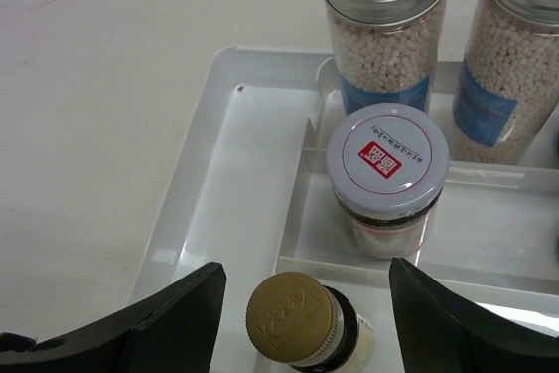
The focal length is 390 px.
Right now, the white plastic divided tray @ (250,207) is 6.6 inches from the gripper tips.
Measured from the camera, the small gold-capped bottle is 4.5 inches away.
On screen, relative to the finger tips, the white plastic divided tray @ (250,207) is higher.
